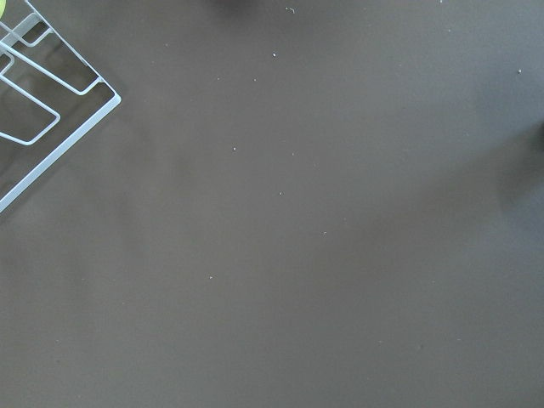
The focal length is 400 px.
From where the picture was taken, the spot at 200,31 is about 426 mm away.
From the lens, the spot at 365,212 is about 404 mm away.
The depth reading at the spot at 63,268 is 392 mm.
